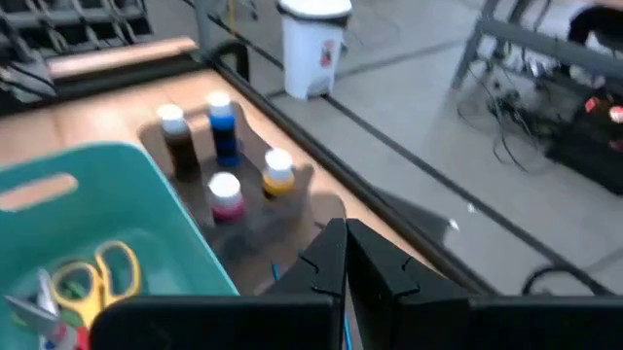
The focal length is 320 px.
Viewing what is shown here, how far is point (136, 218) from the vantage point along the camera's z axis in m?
0.353

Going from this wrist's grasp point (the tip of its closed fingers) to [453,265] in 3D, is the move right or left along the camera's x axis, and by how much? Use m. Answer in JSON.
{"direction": "right", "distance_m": 0.150}

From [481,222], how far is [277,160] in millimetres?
1508

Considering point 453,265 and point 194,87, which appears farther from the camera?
point 194,87

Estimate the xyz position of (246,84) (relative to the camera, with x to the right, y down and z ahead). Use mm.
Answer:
(-129, -181, 613)

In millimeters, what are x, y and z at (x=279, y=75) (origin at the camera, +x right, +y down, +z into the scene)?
(-258, -793, 2458)

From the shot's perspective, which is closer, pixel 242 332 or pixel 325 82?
pixel 242 332

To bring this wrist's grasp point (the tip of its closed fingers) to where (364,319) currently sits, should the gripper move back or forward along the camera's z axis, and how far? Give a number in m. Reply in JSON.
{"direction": "back", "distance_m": 0.029}

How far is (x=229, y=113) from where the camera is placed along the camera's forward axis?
419 mm

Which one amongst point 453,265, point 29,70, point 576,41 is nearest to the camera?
point 453,265

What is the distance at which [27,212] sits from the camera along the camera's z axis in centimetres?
29.2

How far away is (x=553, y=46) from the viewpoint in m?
2.004

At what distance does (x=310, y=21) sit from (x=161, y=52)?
1.348 m

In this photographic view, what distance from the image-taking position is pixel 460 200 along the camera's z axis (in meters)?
1.639

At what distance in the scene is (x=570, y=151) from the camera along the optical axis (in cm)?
190.5

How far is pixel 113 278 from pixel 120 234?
0.057 m

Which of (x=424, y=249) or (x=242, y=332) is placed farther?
(x=424, y=249)

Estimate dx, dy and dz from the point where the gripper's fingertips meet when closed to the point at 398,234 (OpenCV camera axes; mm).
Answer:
(99, 56, 293)

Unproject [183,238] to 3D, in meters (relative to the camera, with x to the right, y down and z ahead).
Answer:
(-0.117, 0.056, 0.285)

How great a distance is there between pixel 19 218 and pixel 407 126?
2.066 m

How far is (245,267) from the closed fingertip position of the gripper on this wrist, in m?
0.265

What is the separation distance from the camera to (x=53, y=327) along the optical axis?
0.271 meters

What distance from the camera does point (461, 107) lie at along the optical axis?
235.7 centimetres

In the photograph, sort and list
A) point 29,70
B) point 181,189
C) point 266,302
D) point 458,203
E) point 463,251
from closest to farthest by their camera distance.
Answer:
point 266,302, point 181,189, point 29,70, point 463,251, point 458,203

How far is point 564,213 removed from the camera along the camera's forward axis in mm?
1626

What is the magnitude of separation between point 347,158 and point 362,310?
174.7cm

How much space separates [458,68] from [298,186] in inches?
104.59
